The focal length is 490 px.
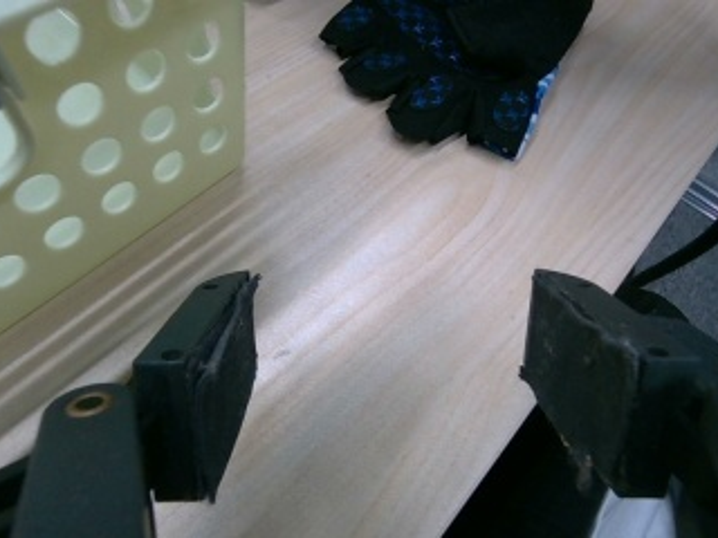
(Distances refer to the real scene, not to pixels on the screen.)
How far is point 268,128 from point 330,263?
0.057 m

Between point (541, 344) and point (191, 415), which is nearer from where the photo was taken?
point (191, 415)

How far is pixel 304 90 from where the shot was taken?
180 millimetres

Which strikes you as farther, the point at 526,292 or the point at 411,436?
the point at 526,292

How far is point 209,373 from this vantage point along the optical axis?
0.233 ft

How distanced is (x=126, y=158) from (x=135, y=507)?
3.39 inches

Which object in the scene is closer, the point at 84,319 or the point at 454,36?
the point at 84,319

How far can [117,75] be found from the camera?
0.308 feet

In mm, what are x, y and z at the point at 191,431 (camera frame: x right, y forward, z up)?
(-23, 67, -22)

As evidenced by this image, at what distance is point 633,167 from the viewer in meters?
0.187

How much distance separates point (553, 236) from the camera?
0.164 metres

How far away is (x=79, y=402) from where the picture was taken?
0.214ft

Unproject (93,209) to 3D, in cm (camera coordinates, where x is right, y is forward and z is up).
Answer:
(-6.4, 11.5, 1.4)

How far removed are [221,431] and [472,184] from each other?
0.124m

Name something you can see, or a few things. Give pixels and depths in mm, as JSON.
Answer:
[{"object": "dark glove", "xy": [440, 68], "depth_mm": 185}]

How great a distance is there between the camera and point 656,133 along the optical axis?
19.8 cm

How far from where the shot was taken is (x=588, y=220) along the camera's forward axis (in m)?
0.170

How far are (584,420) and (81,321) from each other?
0.392 feet
